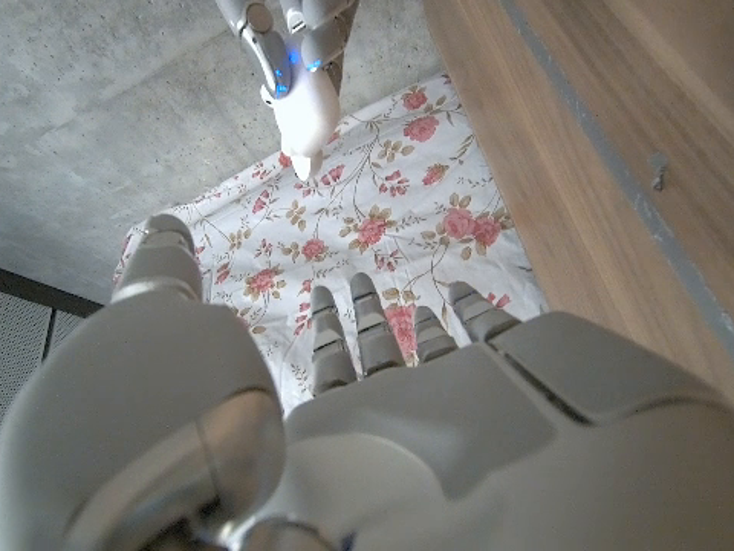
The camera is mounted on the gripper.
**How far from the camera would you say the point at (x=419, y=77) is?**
Depth: 87.8 centimetres.

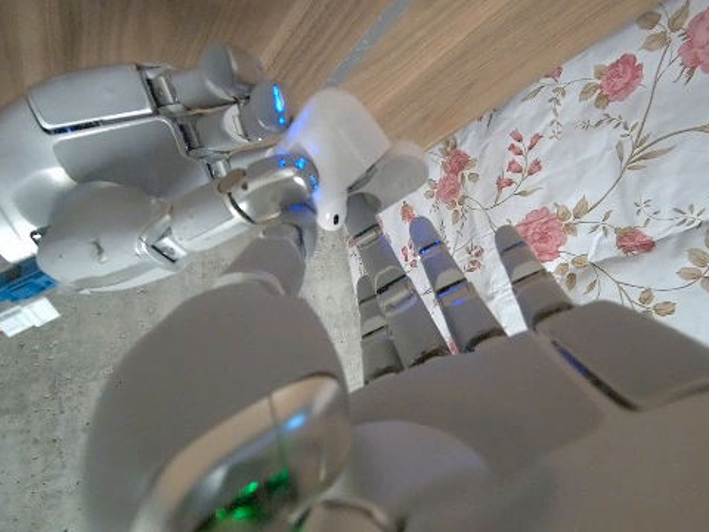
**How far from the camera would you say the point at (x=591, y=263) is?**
Depth: 43.6 centimetres.

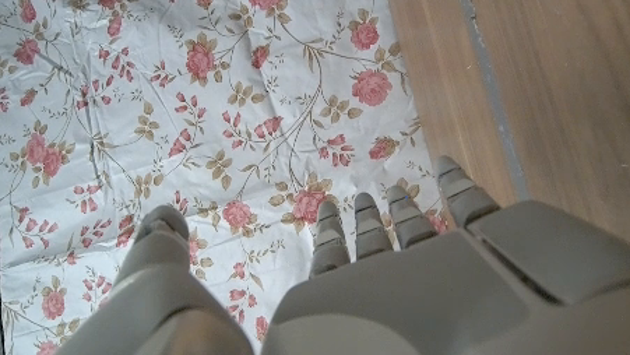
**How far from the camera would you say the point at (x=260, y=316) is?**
Depth: 52.7 centimetres.

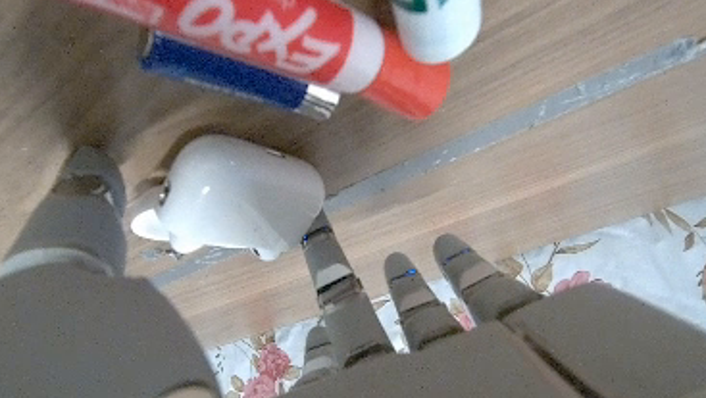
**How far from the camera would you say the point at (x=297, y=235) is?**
Depth: 15.6 centimetres.

